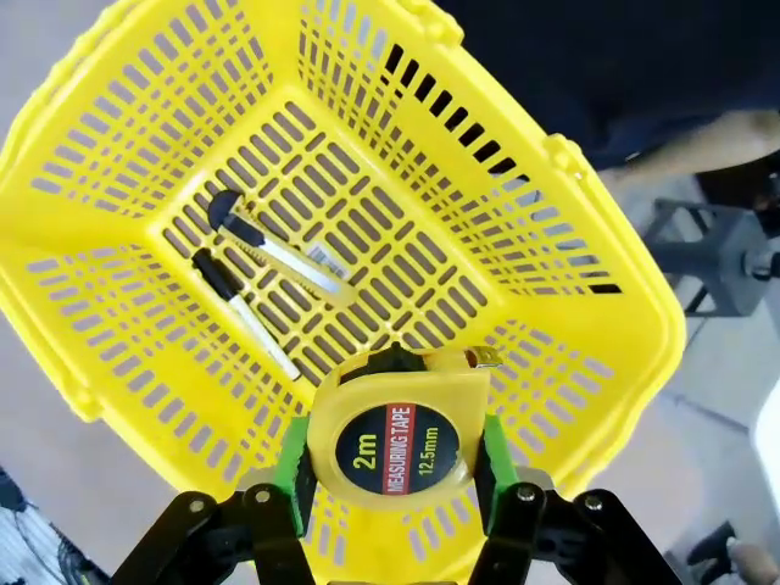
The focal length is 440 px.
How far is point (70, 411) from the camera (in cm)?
35.8
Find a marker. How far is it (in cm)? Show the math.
Position in the image: (215, 273)
Edge pixels: (198, 253), (299, 374)
Size in pixels = sqrt((299 - 198)^2 + (374 - 253)^2) = 158 px
Physical size: about 13.3 cm
Depth = focal length * physical size / size in pixels = 440 * 13.3 / 158 = 37.0 cm
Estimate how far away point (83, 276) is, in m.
0.23
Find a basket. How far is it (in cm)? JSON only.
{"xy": [374, 146], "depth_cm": 33.6}
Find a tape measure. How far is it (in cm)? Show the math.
Position in the image: (396, 421)
Edge pixels: (310, 421), (482, 430)
Size in pixels = sqrt((482 - 310)^2 + (430 - 421)^2) = 172 px
Physical size: about 4.9 cm
Depth = focal length * physical size / size in pixels = 440 * 4.9 / 172 = 12.5 cm
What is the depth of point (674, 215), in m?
1.26
